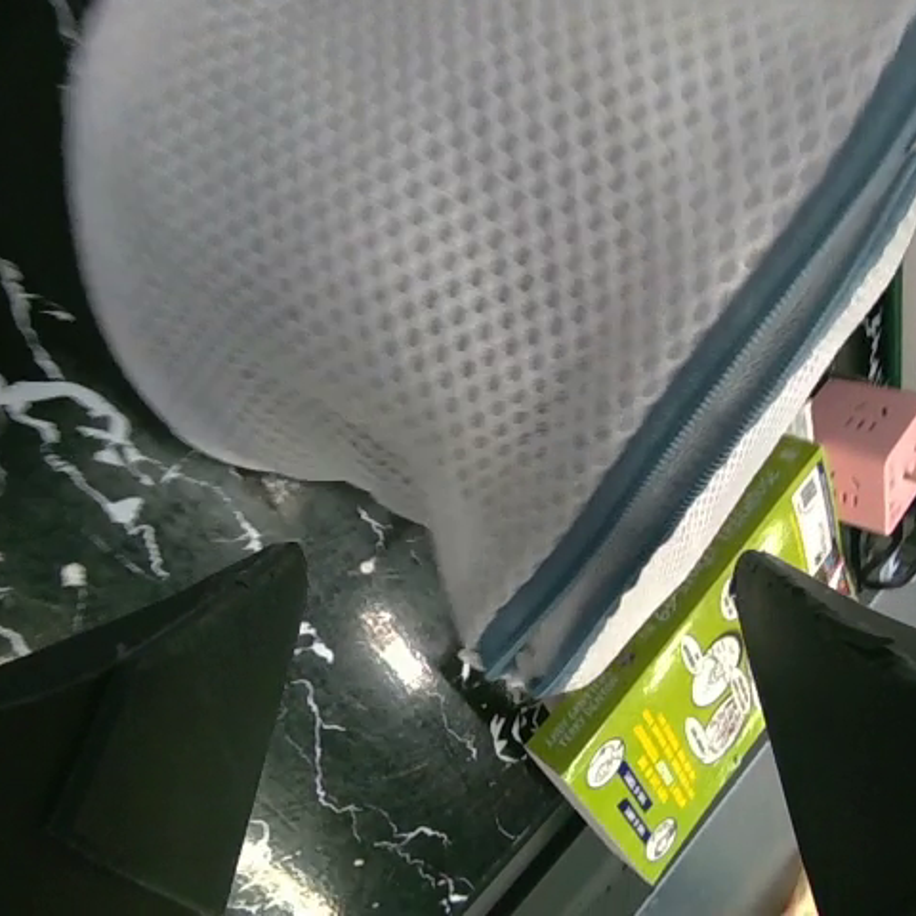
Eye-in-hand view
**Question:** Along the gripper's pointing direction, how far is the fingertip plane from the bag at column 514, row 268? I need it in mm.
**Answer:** The bag at column 514, row 268 is 14 mm ahead.

